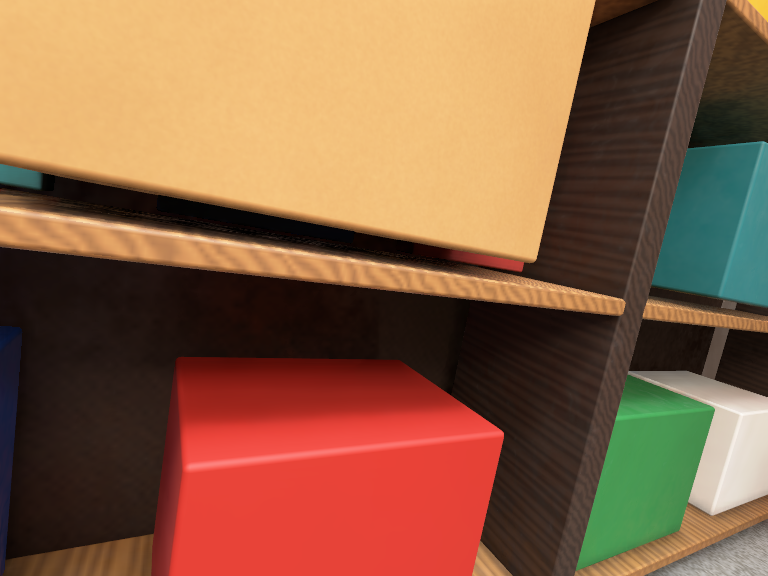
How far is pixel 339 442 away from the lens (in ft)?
1.640

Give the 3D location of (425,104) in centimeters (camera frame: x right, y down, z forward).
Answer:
(4.4, -19.6, 43.1)

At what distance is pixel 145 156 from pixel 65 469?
0.689 metres

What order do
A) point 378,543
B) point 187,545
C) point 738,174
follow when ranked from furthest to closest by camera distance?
point 738,174 → point 378,543 → point 187,545

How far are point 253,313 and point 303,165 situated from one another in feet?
1.646

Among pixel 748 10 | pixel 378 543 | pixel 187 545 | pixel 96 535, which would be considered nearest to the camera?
pixel 187 545

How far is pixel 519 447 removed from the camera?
0.829m

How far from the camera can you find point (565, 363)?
2.484 ft

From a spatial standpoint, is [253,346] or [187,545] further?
[253,346]

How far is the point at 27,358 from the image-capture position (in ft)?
2.159

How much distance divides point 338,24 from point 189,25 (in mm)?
129

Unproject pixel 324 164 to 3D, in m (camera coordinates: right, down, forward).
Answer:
(-0.058, -0.120, 0.392)

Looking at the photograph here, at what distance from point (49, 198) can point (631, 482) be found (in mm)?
1177

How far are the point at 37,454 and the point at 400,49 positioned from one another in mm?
854

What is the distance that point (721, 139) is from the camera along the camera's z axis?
1.208 m

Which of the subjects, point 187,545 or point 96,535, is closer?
point 187,545

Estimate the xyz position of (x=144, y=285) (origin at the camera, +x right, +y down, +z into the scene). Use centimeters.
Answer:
(-42.6, -0.4, 71.6)

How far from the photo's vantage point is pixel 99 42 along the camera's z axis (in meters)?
0.296

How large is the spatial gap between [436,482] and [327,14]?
0.575 m

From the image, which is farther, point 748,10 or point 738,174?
point 738,174

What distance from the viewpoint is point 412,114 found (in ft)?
1.398

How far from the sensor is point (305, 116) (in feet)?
1.231

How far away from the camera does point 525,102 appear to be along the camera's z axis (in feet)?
1.621
